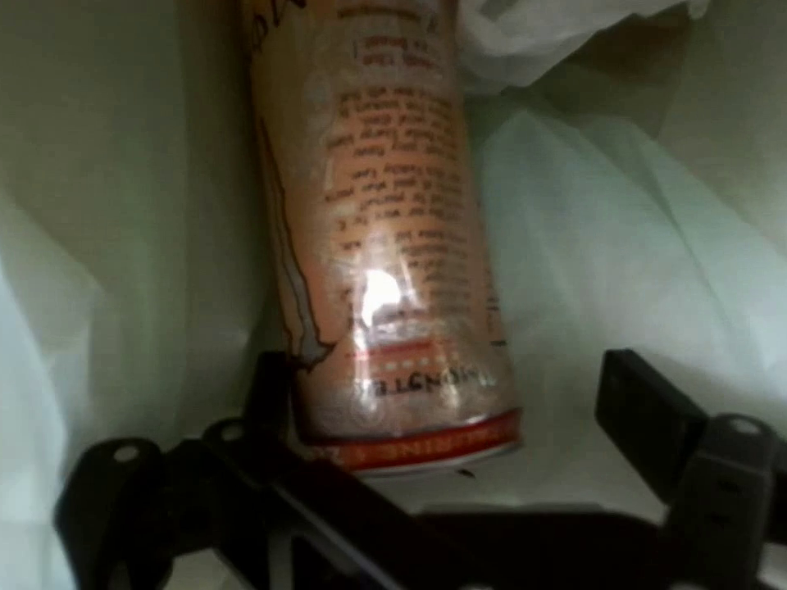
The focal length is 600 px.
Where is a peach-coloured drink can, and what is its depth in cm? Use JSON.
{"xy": [405, 402], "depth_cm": 12.8}
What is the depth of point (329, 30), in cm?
13.2
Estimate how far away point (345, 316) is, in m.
0.13
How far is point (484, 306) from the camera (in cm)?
13.8
